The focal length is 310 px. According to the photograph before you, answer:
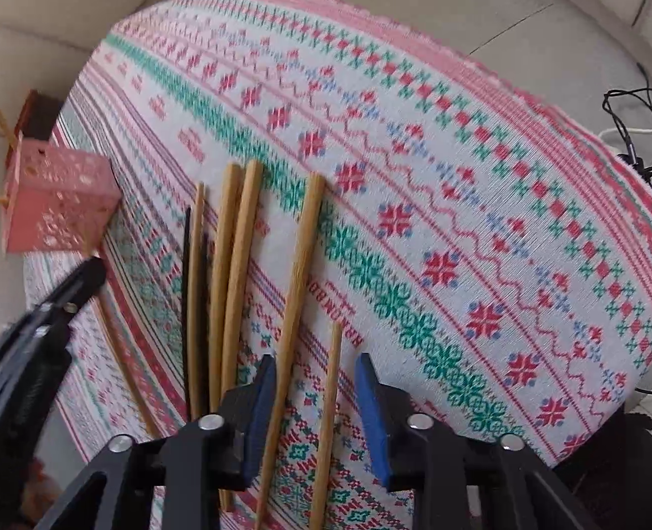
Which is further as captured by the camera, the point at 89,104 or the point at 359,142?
the point at 89,104

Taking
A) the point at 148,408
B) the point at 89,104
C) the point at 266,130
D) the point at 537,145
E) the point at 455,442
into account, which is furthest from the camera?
the point at 89,104

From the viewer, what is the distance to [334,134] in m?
0.14

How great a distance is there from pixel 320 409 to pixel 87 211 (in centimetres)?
23.5

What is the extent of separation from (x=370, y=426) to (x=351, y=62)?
0.17 metres

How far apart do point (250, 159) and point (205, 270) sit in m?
0.07

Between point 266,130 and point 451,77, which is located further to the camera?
point 266,130

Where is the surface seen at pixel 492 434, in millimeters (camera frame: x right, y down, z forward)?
(78, 76, 110)

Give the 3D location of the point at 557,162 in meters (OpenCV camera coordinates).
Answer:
(0.102, -0.047, 0.101)

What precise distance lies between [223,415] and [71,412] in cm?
43.8

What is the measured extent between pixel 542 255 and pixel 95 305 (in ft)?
1.13

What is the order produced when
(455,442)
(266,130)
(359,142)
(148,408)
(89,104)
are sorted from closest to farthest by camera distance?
(455,442), (359,142), (266,130), (148,408), (89,104)

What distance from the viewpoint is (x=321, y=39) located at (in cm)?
14.7

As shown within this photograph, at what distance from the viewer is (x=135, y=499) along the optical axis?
1.80 inches

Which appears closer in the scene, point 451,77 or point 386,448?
point 386,448

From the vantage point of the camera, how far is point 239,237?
6.26 inches

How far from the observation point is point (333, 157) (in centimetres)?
14.4

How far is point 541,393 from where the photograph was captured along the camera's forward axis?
103mm

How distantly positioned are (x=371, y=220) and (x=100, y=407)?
1.107 feet

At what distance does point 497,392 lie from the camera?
0.366ft

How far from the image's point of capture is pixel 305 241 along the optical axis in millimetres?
144

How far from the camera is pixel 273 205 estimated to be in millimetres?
157

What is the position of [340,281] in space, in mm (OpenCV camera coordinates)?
(7, 8, 142)
